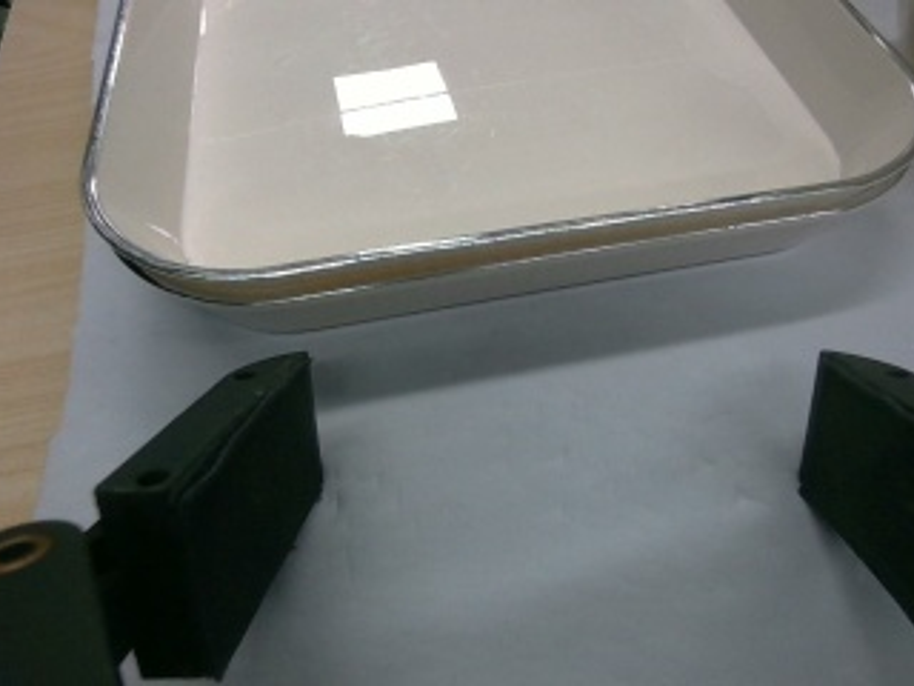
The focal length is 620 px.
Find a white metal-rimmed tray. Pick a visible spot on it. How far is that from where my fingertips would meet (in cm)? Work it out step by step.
Where the fingertips would meet: at (567, 384), depth ~ 11.4 cm
White metal-rimmed tray: at (481, 130), depth ~ 14.4 cm
Forward = object depth - fingertip depth = 14.4 - 11.4 = 3.0 cm
Right of the fingertips ~ -1.7 cm
Down from the fingertips ~ -5.7 cm
Straight-line distance = sqrt(forward**2 + right**2 + down**2) = sqrt(3.0**2 + (-1.7)**2 + (-5.7)**2) = 6.7 cm
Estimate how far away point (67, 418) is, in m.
0.107
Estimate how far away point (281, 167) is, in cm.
13.5
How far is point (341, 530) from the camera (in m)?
0.097
